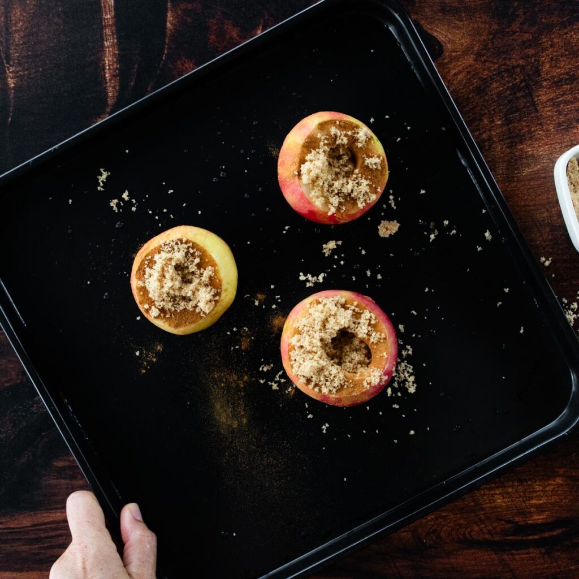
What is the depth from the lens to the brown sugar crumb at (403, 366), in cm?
60.7
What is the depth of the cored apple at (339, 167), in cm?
57.4
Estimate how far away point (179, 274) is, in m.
0.57
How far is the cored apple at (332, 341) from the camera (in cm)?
57.0
